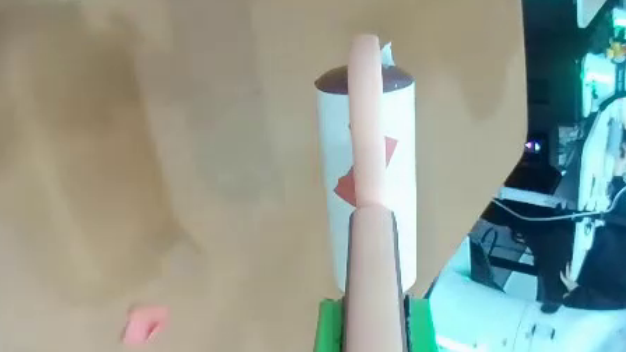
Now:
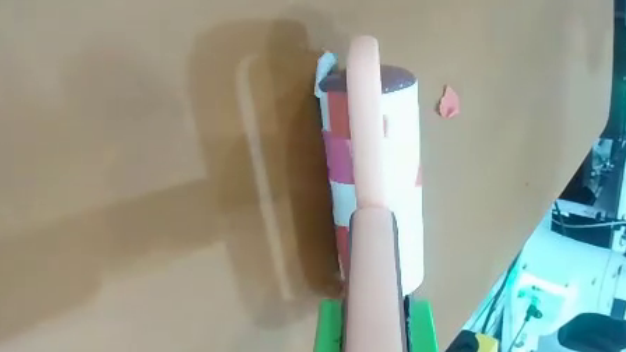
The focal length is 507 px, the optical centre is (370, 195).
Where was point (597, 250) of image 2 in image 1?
[512, 301]
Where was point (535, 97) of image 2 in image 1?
hidden
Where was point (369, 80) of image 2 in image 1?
moved
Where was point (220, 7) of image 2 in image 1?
out of view
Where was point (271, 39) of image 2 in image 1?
out of view
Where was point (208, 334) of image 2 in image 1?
out of view
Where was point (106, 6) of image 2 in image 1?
out of view
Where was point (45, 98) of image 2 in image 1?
out of view
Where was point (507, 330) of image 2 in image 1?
out of view
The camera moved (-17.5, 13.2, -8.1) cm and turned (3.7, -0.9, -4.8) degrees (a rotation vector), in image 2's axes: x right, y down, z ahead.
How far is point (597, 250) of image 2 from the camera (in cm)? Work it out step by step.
Match in image 1: (512, 301)
Lens distortion: too large to triangulate
Depth ≈ 78.7 cm
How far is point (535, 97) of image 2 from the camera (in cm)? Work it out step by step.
Match in image 1: hidden, so can't triangulate
Depth ≈ 46.7 cm
